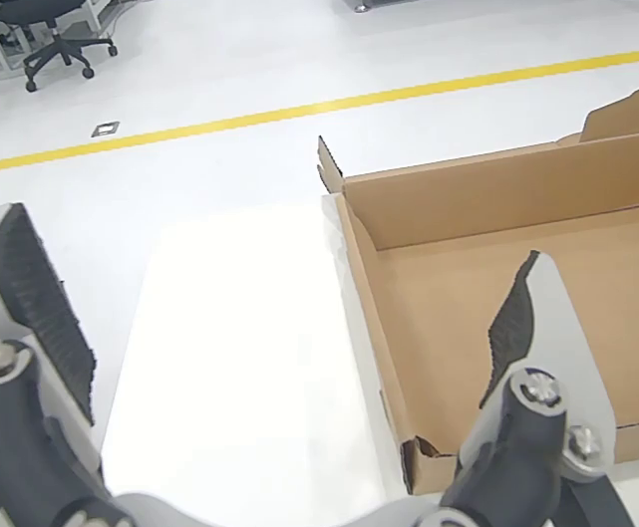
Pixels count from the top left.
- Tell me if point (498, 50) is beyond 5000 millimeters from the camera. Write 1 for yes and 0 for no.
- 0
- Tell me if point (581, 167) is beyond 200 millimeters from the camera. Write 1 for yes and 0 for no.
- 1
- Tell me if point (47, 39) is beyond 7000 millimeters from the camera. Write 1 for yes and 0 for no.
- 0
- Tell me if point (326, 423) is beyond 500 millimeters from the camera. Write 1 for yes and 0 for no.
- 0
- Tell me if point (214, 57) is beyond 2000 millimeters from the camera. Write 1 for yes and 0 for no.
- 1
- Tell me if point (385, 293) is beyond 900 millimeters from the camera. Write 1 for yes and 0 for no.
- 0
